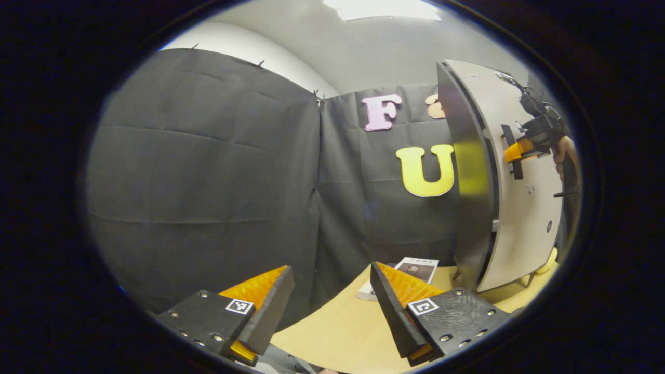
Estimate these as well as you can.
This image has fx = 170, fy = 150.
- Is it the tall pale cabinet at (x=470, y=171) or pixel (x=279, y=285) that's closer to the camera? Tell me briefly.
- Looks like pixel (x=279, y=285).
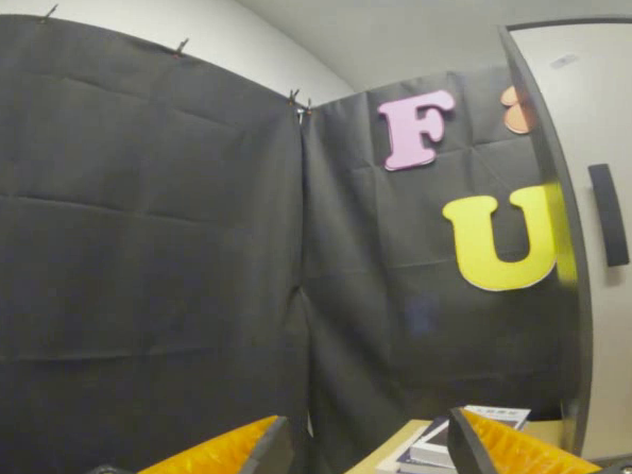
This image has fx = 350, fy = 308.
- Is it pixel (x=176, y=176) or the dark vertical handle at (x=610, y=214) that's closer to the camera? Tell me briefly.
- Looks like the dark vertical handle at (x=610, y=214).
